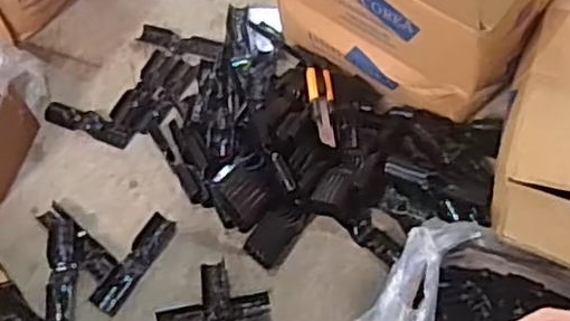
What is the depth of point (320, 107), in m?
0.970
